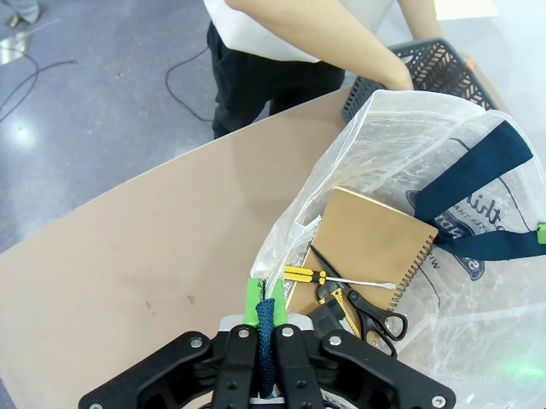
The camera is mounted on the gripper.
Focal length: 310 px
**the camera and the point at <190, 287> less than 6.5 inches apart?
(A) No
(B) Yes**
A

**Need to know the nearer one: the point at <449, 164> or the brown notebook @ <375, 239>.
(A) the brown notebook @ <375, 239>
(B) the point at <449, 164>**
B

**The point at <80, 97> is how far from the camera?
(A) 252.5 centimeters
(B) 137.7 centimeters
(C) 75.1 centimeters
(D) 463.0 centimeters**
B

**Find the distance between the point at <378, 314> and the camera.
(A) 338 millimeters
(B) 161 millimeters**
A

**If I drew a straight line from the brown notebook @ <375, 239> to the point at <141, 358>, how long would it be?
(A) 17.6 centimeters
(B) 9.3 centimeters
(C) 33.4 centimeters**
C

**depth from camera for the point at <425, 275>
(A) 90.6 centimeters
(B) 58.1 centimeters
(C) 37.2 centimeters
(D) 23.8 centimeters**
C

